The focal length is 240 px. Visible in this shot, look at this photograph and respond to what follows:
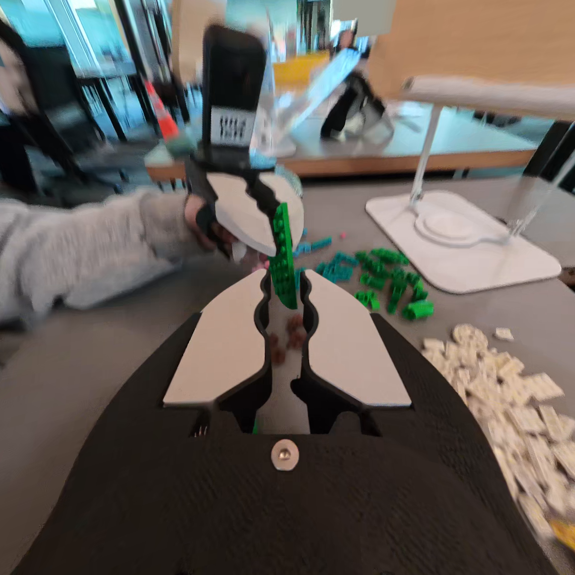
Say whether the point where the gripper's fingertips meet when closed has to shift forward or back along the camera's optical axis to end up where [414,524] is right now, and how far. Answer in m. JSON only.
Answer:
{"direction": "back", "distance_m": 0.104}

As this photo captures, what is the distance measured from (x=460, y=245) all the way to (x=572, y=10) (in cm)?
20.7

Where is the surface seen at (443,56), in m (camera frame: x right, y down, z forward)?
(0.164, -0.243, 0.255)

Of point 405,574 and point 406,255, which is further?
point 406,255

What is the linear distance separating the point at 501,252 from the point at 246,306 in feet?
1.19

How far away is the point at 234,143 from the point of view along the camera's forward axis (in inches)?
9.14

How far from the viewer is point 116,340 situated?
0.793 feet

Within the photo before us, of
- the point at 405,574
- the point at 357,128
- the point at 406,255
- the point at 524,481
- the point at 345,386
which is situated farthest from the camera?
the point at 357,128

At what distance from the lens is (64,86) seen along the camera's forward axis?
175.8cm

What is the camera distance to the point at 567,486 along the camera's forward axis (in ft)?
0.49

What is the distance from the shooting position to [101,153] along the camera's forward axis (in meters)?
2.61

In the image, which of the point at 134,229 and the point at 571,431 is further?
the point at 134,229

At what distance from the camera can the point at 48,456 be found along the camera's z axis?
0.573 ft

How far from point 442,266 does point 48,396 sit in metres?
0.42

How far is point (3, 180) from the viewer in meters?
2.01

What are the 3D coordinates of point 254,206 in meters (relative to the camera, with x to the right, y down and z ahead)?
(-0.022, -0.054, 0.161)

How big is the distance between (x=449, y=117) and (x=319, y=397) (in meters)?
0.86

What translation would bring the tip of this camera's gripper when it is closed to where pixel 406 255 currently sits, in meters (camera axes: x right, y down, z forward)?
(0.156, -0.033, 0.171)

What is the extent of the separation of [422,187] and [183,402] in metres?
0.53

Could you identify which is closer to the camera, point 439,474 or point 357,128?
point 439,474

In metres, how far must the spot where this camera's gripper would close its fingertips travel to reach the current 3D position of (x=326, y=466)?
0.11

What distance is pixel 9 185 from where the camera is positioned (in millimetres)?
2039

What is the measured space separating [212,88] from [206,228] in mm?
107

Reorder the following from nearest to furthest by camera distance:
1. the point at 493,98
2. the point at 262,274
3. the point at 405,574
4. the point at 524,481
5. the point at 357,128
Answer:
the point at 405,574 < the point at 262,274 < the point at 524,481 < the point at 493,98 < the point at 357,128

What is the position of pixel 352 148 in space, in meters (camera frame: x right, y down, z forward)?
(0.130, -0.280, 0.486)

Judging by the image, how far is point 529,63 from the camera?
0.21 m

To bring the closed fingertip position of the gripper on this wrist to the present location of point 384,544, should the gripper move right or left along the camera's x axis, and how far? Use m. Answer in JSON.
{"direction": "right", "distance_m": 0.016}
